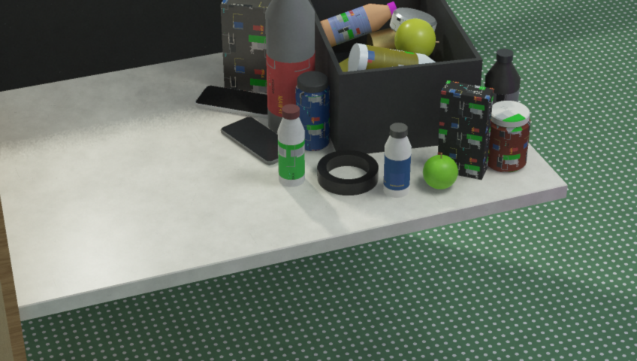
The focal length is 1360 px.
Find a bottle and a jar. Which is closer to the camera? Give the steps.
Bottle: pixel (357, 22), depth: about 262.2 cm
Jar: pixel (508, 136), depth: about 236.7 cm
Compare the depths: 236.7 < 262.2
Closer: jar
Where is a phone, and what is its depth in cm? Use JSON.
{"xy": [254, 139], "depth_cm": 249.2}
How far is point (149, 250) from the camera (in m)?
2.229
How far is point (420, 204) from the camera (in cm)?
233.5
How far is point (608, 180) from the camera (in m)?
3.625
